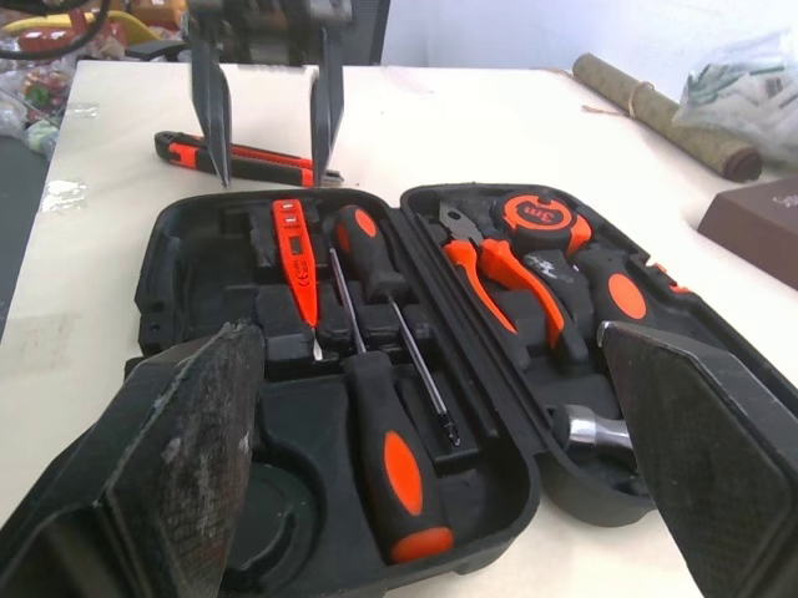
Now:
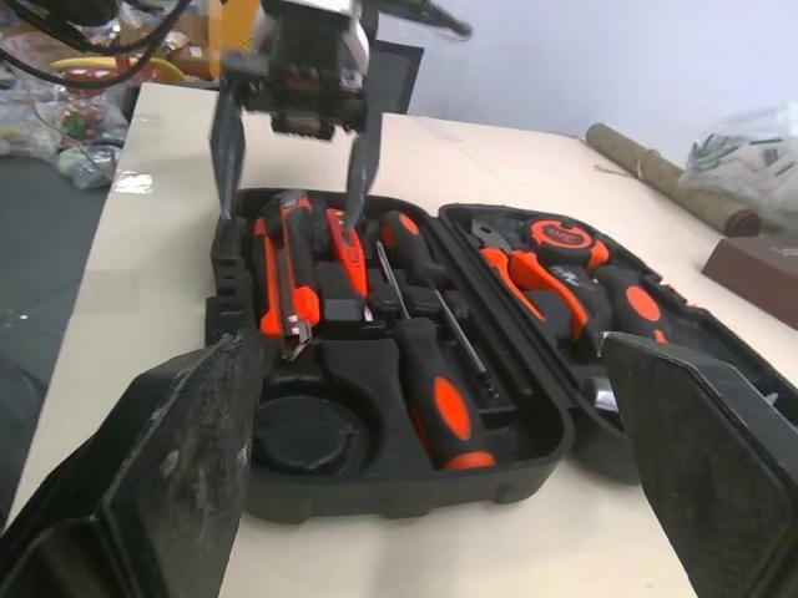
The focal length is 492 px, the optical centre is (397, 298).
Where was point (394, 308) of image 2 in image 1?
[346, 337]
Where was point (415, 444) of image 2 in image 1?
[361, 524]
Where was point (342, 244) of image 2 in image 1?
[289, 257]
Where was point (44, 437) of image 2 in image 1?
out of view
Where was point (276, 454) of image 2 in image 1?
hidden
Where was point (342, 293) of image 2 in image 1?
[287, 326]
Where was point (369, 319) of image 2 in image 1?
[318, 356]
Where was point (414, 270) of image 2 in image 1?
[370, 283]
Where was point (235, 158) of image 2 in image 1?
moved
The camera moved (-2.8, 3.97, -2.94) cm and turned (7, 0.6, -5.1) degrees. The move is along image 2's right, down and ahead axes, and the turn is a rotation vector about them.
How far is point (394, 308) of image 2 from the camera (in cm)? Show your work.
Match in image 1: (346, 337)
Lens distortion: small
With the camera's turn undone = (346, 337) rotated by (-7, -0.6, 5.1) degrees = (334, 393)
Shift in y = 393 − 308 = 85 px
Pixels from centre = 393 − 298 = 95 px
Depth = (focal length × move down − pixels from centre × move ahead) ÷ shift = (492 × 3.97 − 95 × (-2.94)) ÷ 85 = (1953.24 − (-279.3)) ÷ 85 = 2232.54 ÷ 85 = 26.3 cm
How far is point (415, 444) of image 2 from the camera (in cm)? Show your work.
Match in image 1: (361, 524)
Lens distortion: small
With the camera's turn undone = (361, 524) rotated by (-7, -0.6, 5.1) degrees = (329, 597)
Shift in y = 597 − 444 = 153 px
Pixels from centre = 597 − 298 = 299 px
Depth = (focal length × move down − pixels from centre × move ahead) ÷ shift = (492 × 3.97 − 299 × (-2.94)) ÷ 153 = (1953.24 − (-879.06)) ÷ 153 = 2832.3 ÷ 153 = 18.5 cm
